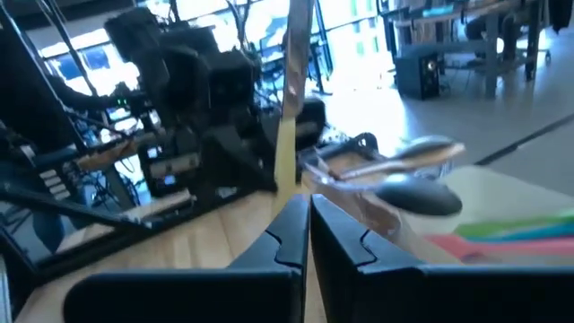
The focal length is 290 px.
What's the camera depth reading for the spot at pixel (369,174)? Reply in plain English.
It's 50.1 centimeters away.
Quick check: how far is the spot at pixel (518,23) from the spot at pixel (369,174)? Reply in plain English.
The distance is about 356.3 centimeters.
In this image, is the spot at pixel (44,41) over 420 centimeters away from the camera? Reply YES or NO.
NO
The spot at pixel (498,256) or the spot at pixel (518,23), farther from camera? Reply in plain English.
That's the spot at pixel (518,23).
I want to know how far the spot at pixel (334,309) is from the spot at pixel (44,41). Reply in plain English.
~412.3 centimeters
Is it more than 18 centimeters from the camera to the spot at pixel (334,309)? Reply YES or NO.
NO
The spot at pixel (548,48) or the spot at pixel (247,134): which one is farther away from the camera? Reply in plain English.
The more distant is the spot at pixel (548,48).
